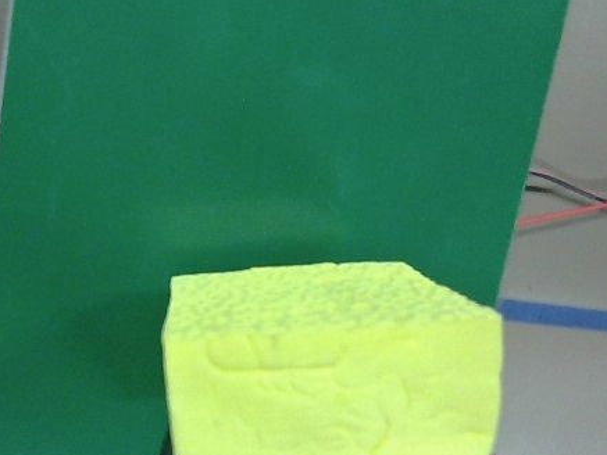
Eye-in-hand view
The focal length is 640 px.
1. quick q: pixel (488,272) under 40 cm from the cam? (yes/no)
yes
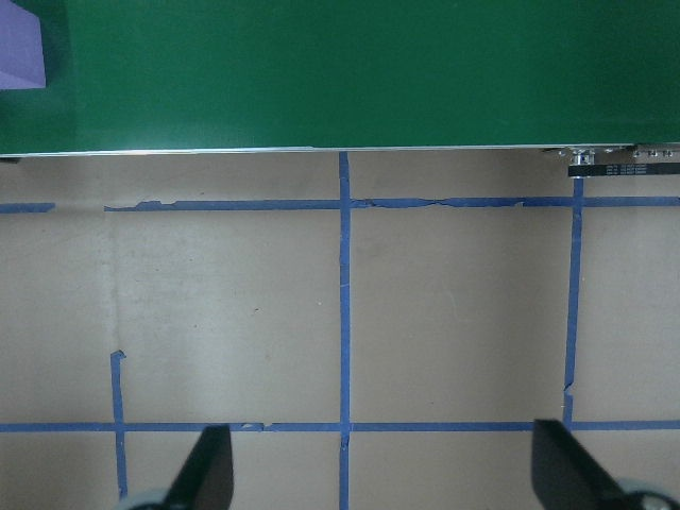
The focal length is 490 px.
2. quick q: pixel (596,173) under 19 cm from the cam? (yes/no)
no
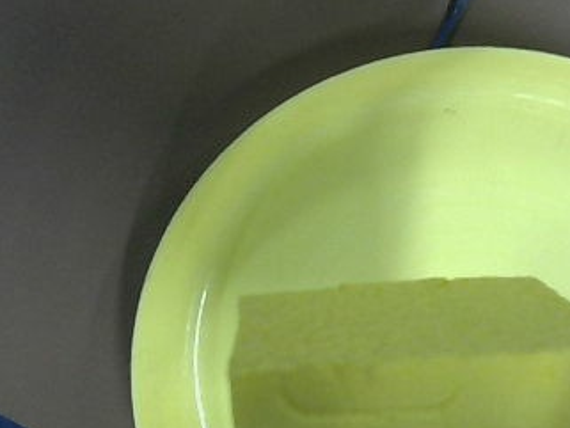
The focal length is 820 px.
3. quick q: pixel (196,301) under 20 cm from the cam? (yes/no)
no
